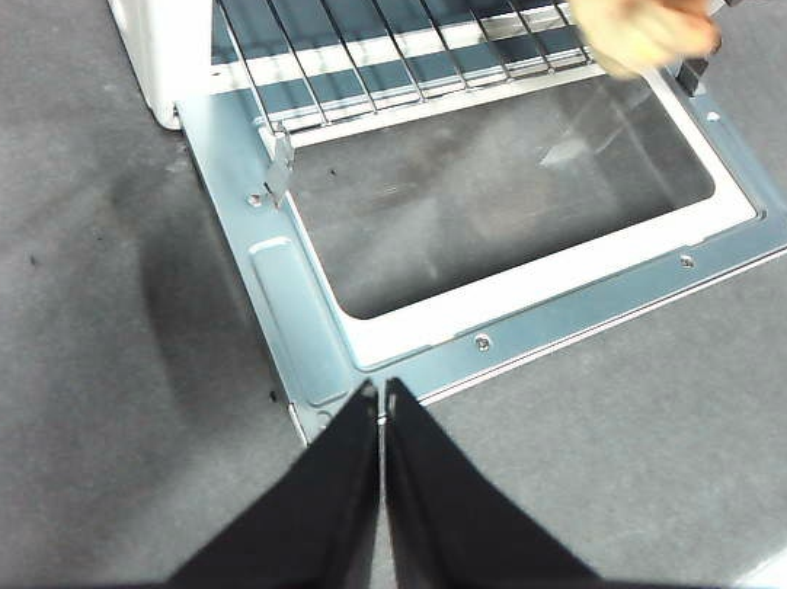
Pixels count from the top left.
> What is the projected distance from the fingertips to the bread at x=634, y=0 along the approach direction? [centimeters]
18.2cm in the pointing direction.
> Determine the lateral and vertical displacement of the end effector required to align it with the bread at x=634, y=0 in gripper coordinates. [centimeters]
Shift 10.1cm right and 6.8cm up.
